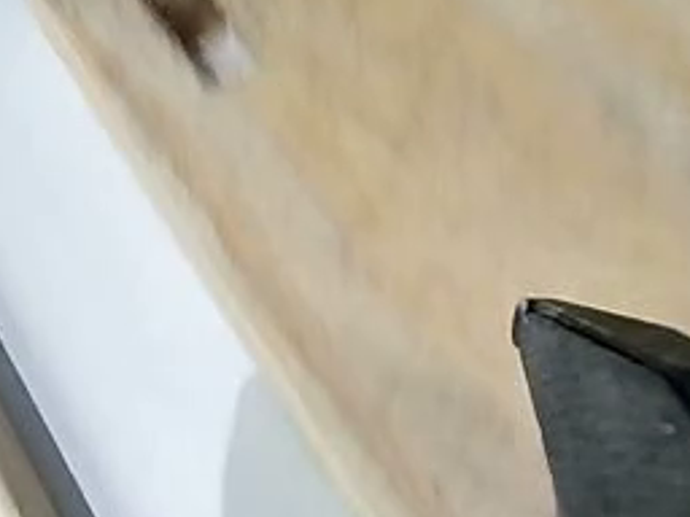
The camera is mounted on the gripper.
[INFO] camera depth of point (133, 63): 171 mm.
[INFO] depth reading for point (44, 319): 171 mm.
[INFO] farther from camera (point (526, 6) vs point (448, 432)): Point (526, 6).
